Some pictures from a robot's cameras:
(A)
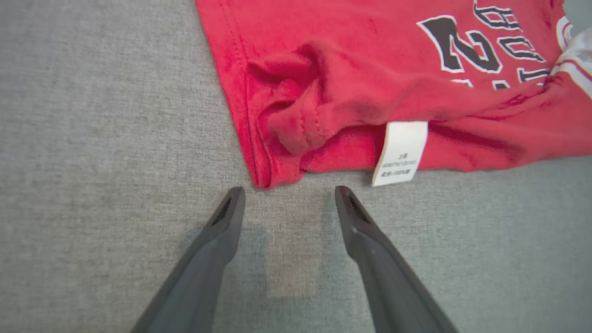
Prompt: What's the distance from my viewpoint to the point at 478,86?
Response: The depth at the point at 478,86 is 157 millimetres.

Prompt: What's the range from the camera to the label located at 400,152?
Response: The range from the camera to the label located at 400,152 is 105 millimetres.

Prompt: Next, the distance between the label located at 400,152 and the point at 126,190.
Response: The point at 126,190 lies at a distance from the label located at 400,152 of about 118 millimetres.

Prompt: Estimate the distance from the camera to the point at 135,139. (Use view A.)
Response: In camera coordinates, the point at 135,139 has a depth of 95 millimetres.

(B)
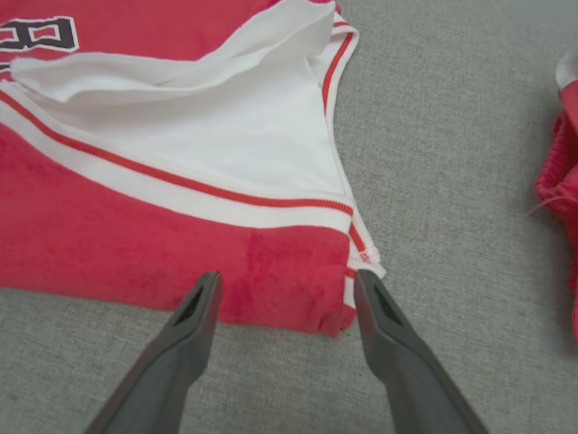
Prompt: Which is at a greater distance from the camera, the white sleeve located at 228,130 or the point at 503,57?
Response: Between the white sleeve located at 228,130 and the point at 503,57, the greater distance from the camera belongs to the point at 503,57.

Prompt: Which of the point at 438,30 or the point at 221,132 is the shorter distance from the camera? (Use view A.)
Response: Between the point at 438,30 and the point at 221,132, the one more in the foreground is the point at 221,132.

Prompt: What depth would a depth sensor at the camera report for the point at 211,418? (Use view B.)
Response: In camera coordinates, the point at 211,418 has a depth of 109 millimetres.

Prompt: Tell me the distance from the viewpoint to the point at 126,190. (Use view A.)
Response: Seen from the camera, the point at 126,190 lies at a depth of 90 millimetres.

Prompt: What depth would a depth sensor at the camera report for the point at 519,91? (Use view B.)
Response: The point at 519,91 appears at a camera distance of 191 millimetres.

